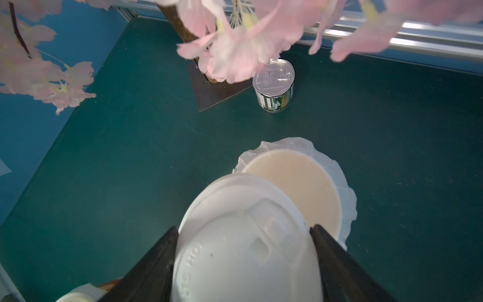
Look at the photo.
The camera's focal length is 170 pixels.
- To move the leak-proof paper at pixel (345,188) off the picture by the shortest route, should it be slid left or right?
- Right
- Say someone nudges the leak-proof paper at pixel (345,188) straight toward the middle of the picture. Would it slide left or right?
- Left
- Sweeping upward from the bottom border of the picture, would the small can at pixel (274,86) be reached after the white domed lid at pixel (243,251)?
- Yes
